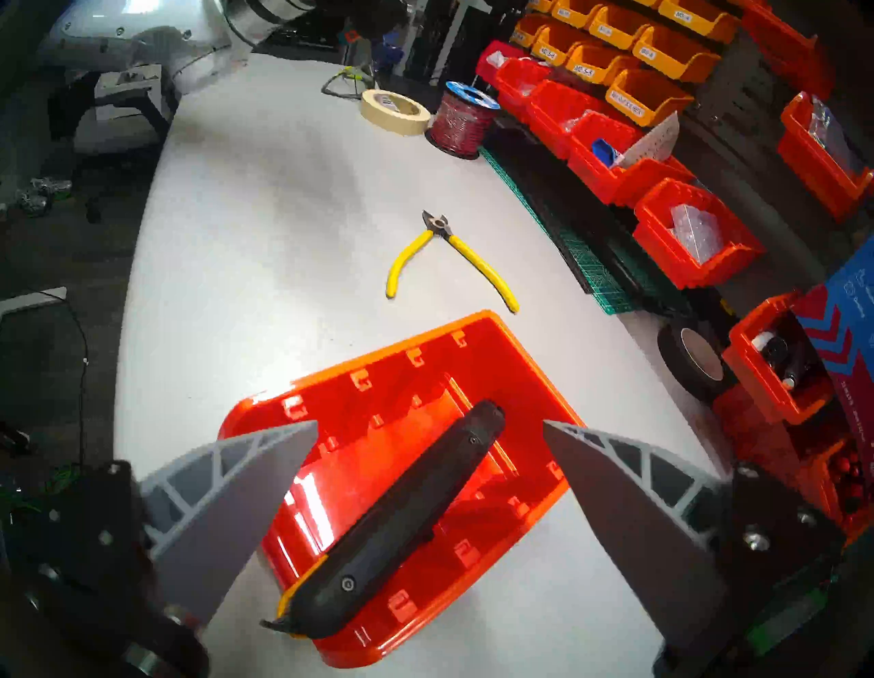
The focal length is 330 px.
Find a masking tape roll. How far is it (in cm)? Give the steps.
Position in the image: (390, 111)
Endpoints: (361, 100), (427, 124)
Size in the image = √((427 − 361)² + (124 − 100)²) = 70 px
Real size ≈ 10.9 cm
Depth = focal length × real size ÷ size in the image = 330 × 10.9 ÷ 70 = 51.4 cm
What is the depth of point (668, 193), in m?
0.314
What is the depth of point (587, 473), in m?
0.083
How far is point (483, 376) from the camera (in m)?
0.221
